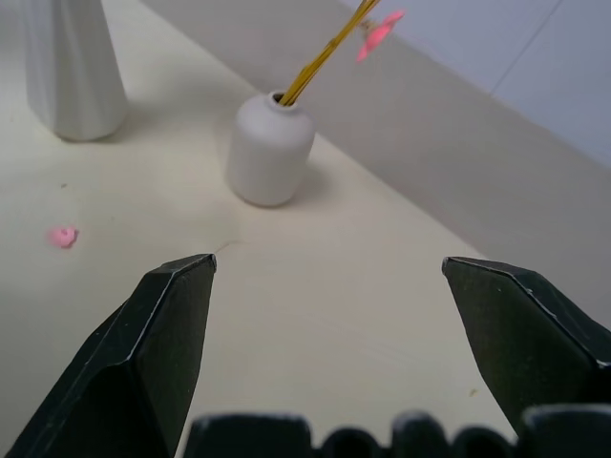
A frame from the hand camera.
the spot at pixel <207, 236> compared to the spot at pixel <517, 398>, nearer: spot at pixel <517, 398>
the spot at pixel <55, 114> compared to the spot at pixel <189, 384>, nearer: spot at pixel <189, 384>
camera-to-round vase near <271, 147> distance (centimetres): 30
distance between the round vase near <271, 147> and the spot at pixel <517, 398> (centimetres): 26
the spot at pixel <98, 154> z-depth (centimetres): 34
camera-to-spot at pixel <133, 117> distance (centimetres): 38
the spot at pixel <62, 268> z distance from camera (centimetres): 27
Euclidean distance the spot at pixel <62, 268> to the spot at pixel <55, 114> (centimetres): 14
